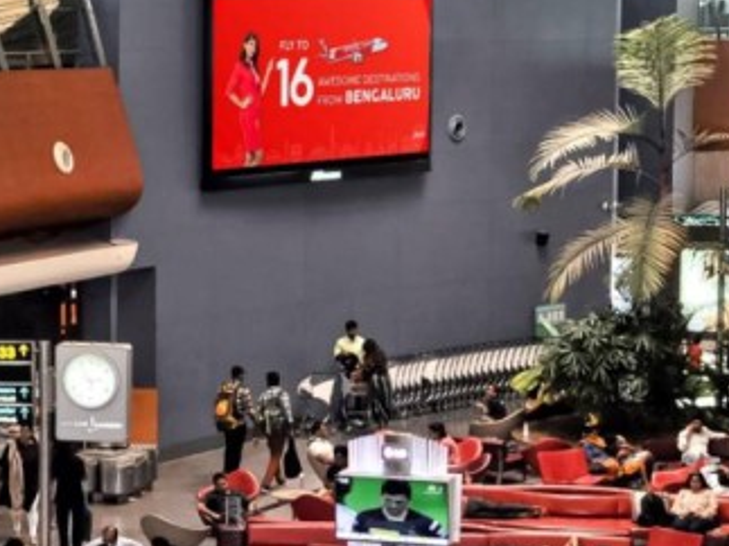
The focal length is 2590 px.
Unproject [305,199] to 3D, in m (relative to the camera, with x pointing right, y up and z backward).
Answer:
(-0.74, 0.92, -32.69)

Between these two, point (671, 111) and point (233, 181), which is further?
point (671, 111)

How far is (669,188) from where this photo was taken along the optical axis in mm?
31337

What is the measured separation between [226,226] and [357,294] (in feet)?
9.37

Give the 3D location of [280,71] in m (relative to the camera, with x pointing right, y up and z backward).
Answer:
(-1.01, 2.45, -31.54)

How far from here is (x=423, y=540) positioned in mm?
19854

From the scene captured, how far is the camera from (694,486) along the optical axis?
24.6 meters

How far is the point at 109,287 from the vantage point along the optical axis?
30.0 m

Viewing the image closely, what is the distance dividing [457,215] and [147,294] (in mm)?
6294

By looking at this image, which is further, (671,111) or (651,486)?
(671,111)

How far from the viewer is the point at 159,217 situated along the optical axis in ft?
99.3

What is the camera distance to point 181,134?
100 ft

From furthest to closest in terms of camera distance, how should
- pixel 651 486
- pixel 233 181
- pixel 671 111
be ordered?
pixel 671 111 > pixel 233 181 > pixel 651 486

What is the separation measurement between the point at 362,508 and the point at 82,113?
27.7 ft

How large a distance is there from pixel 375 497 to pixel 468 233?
1574 cm

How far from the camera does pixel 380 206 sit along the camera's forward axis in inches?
1337

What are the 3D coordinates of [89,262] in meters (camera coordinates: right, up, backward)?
(-2.98, 0.11, -27.99)

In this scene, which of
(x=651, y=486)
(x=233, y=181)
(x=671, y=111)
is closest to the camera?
(x=651, y=486)

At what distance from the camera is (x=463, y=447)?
27688mm

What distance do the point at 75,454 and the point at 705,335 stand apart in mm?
9625

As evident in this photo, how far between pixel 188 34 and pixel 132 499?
18.9 ft

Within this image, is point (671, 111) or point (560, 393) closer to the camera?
point (560, 393)

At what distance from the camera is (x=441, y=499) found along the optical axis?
19.7m
